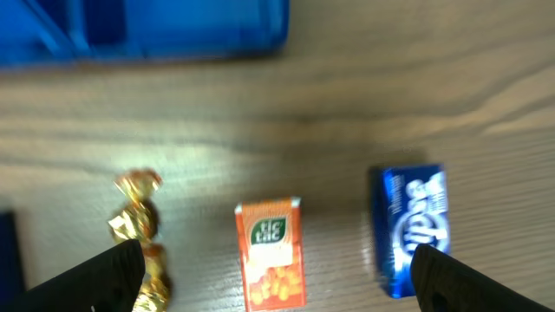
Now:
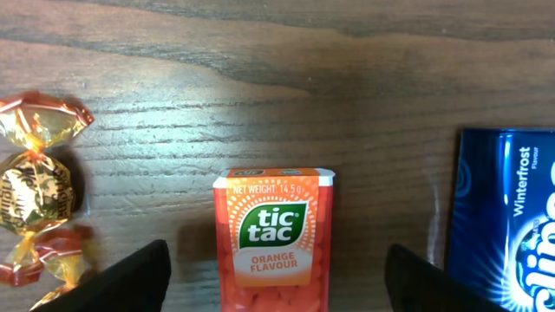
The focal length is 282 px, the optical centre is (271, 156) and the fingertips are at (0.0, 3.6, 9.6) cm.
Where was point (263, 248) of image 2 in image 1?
[264, 245]
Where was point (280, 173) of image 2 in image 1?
[270, 201]
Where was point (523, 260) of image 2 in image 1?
[402, 237]
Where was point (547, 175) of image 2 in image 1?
[405, 191]
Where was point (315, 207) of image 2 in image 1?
[291, 219]
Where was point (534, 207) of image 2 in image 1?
[404, 208]
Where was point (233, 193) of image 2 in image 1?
[245, 215]
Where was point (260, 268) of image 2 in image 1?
[263, 257]
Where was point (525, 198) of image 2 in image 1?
[398, 203]
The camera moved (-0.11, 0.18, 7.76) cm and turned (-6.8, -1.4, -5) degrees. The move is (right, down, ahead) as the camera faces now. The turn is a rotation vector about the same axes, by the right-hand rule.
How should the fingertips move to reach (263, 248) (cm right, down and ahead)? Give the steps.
In image 1: (264, 245)
Lens distortion: small
With the camera's turn undone = (264, 245) rotated by (6.8, 1.4, 5) degrees = (265, 209)
Shift in y = 209 - 248 = -39 px
Pixels from centre = 209 - 156 = 53 px
Depth = (focal length * move down - pixels from centre * move ahead) / shift = (282 * 0.18 - 53 * 7.76) / (-39) = (50.76 - 411.28) / (-39) = -360.52 / (-39) = 9.2 cm
Right of the camera = (x - centre x) * depth / focal length = (263 - 271) * 9.2 / 282 = -0.3 cm
Down from the camera = (y - centre y) * depth / focal length = (248 - 156) * 9.2 / 282 = 3.0 cm
From the fingertips = (right, down, depth) - fingertips = (-0.3, 3.0, 9.2) - (0.0, 3.6, 9.6) = (-0.3, -0.6, -0.4) cm
Is that point where the fingertips would close? yes
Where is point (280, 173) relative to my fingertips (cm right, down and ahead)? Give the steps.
In image 1: (270, 201)
Lens distortion: small
With the camera's turn undone = (270, 201) rotated by (6.8, 1.4, 5) degrees = (274, 167)
Shift in x = 274 - 280 = -6 px, too small to triangulate
Depth ~ 9.2 cm
Right of the camera = (x - centre x) * depth / focal length = (280 - 271) * 9.2 / 282 = 0.3 cm
Down from the camera = (y - centre y) * depth / focal length = (173 - 156) * 9.2 / 282 = 0.6 cm
From the fingertips = (right, down, depth) - fingertips = (0.3, 0.6, 9.2) - (0.0, 3.6, 9.6) = (0.3, -3.0, -0.4) cm
Is that point where the fingertips would close? no
